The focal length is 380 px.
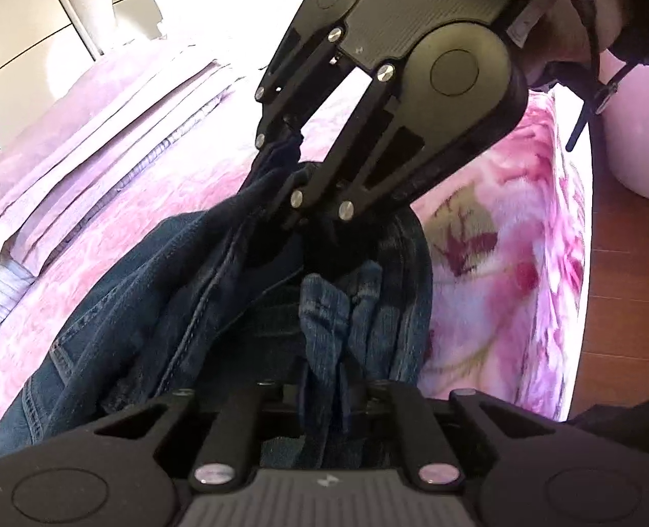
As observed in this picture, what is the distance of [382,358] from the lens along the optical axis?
5.39 inches

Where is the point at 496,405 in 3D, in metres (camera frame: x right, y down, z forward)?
(0.043, 0.035, 0.084)

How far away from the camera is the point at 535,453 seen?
0.195 feet

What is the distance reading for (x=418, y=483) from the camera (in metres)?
0.058

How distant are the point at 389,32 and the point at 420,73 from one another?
0.99 inches

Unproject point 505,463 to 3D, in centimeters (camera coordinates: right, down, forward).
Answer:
(3.4, 3.7, 5.8)

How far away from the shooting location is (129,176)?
62.4 centimetres

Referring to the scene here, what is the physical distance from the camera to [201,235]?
163mm

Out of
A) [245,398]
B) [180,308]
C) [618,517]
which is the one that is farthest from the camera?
[180,308]

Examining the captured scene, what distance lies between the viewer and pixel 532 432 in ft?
0.239

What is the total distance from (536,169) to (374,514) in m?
0.242

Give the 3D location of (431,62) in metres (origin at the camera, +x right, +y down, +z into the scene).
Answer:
(0.034, -0.066, 0.109)

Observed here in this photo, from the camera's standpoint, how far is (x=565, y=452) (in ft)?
0.189

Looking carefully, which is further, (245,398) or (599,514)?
(245,398)

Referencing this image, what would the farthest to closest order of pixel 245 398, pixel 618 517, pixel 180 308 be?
pixel 180 308
pixel 245 398
pixel 618 517

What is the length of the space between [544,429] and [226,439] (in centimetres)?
7.2

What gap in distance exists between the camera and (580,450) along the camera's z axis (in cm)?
5.7

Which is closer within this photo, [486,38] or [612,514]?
[612,514]

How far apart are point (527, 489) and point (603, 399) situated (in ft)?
2.015

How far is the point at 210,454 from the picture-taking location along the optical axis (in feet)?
0.222

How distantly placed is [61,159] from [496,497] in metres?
0.706

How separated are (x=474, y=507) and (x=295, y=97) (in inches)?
6.57

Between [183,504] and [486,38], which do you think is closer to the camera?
[183,504]
